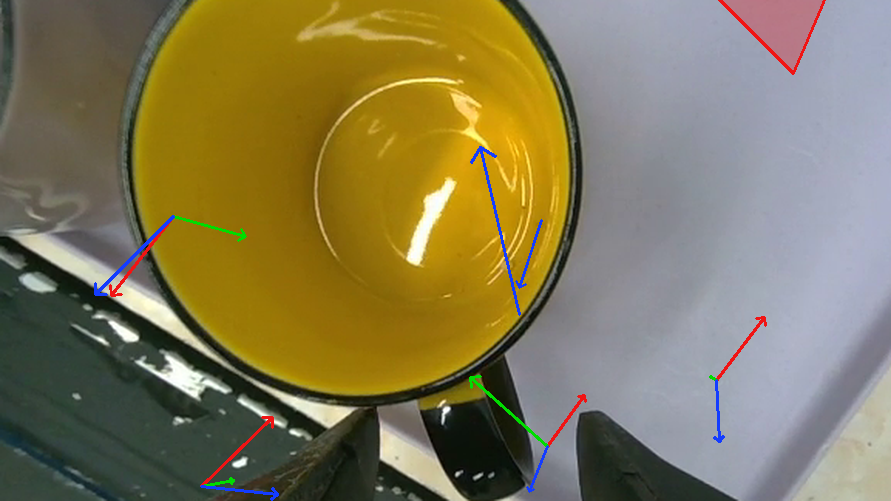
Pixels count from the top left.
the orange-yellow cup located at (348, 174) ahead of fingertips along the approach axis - 77 mm
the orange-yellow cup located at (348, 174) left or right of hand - Left
